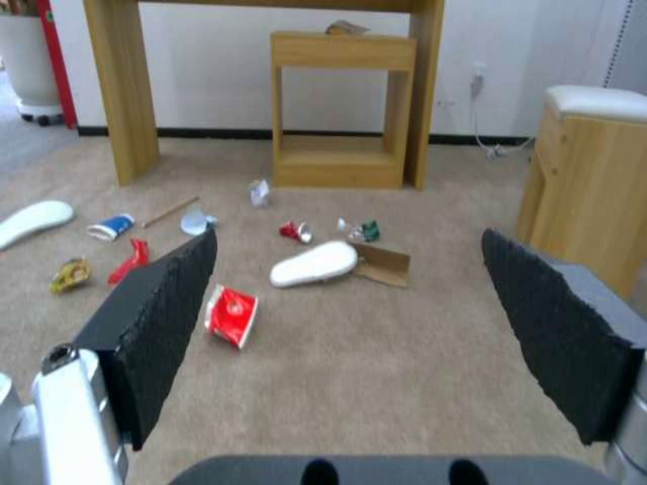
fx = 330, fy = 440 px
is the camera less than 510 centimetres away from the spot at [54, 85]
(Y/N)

Y

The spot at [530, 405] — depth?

around 65.9 centimetres

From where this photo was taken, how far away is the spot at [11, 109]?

around 236.2 centimetres

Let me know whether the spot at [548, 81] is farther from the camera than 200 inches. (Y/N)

N

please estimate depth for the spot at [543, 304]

around 8.9 centimetres

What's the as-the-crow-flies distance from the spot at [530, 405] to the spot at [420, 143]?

around 93.0 centimetres

